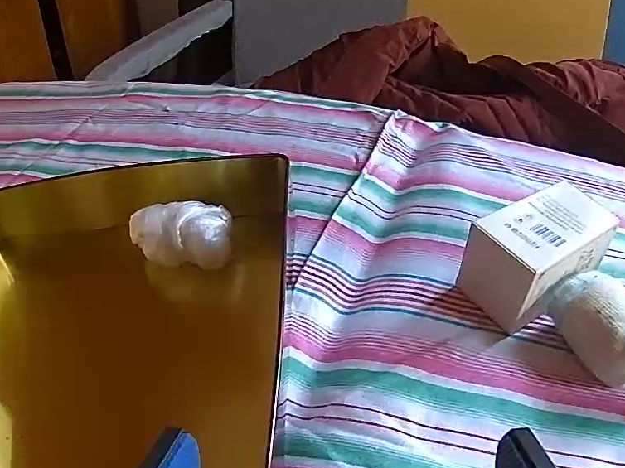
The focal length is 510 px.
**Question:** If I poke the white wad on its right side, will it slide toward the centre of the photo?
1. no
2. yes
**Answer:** 1.

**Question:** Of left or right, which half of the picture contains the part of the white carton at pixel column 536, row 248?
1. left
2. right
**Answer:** 2.

